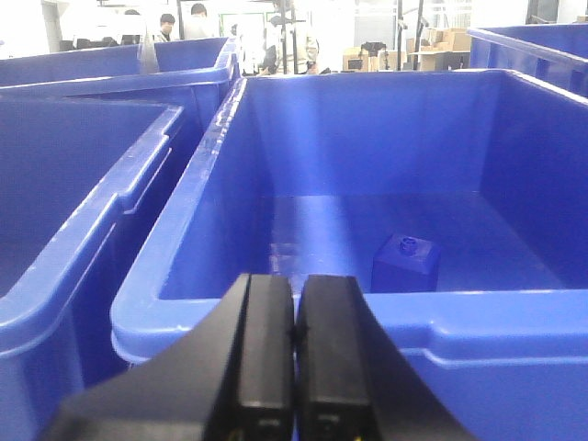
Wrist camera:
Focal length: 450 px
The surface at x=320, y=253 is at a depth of 0.506 m.
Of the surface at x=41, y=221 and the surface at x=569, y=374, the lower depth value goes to the surface at x=569, y=374.
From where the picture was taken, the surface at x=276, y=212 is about 0.598 m away.
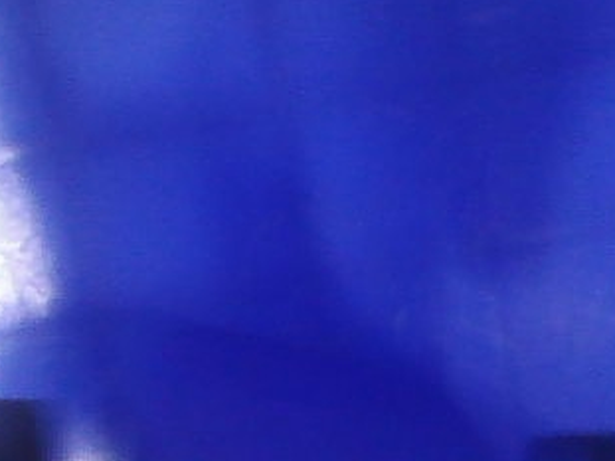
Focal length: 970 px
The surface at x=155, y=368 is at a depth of 0.136 m.
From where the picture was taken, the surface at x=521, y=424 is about 0.143 m away.
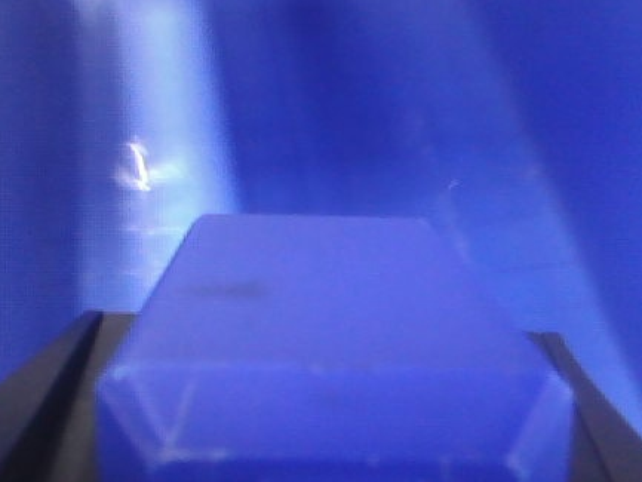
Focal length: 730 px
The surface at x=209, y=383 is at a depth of 0.067 m.
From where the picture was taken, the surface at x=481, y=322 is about 0.080 m away.
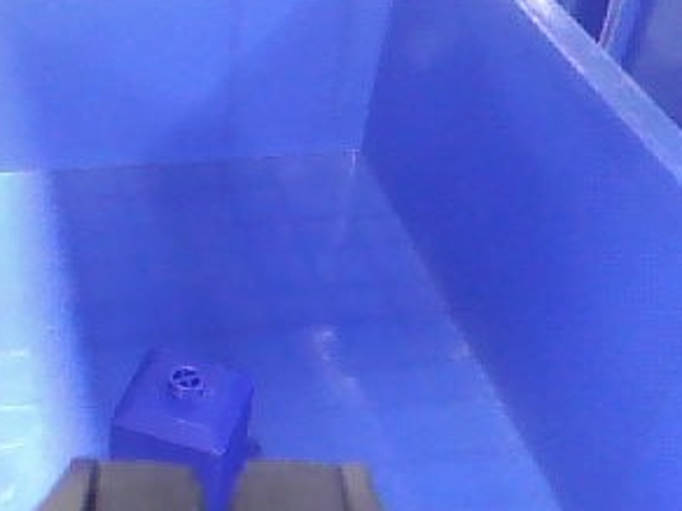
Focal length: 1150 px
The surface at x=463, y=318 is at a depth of 0.588 m.
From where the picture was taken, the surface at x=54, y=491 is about 0.109 m away.
